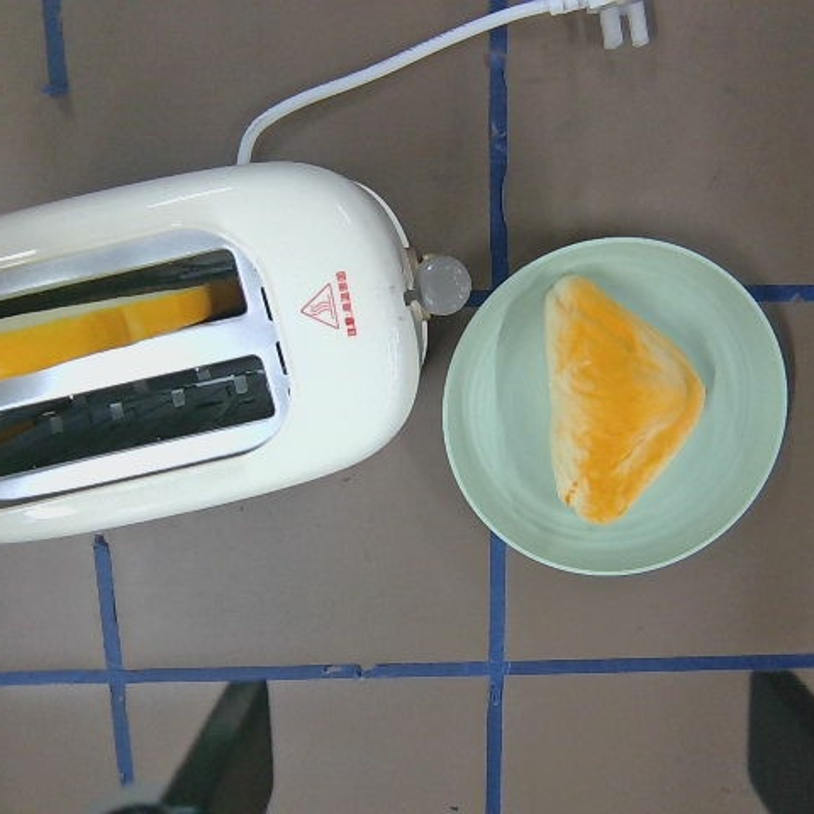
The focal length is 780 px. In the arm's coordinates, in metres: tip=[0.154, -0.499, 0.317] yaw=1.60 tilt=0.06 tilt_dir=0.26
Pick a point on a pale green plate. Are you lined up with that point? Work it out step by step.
Pale green plate: at (731, 426)
Spot straight below the gripper: (461, 432)
Error right in the image ~ 0.161 m
Error up in the image ~ -0.001 m
Image right, in the arm's axes = (cos(yaw), sin(yaw)) = (cos(1.60), sin(1.60)) = (-0.029, 1.000)
Image up, in the arm's axes = (-sin(yaw), cos(yaw)) = (-1.000, -0.029)
Move = error right * image right + error up * image up = 0.161 * (-0.029, 1.000) + (-0.001) * (-1.000, -0.029) = (-0.004, 0.161) m
Target = tip + move = (0.154, -0.499) + (-0.004, 0.161) = (0.150, -0.338) m
Distance to move = sqrt((-0.004)**2 + 0.161**2) = 0.161 m
Lined up (within 0.02 m)? 0.161 >= 0.02, so no
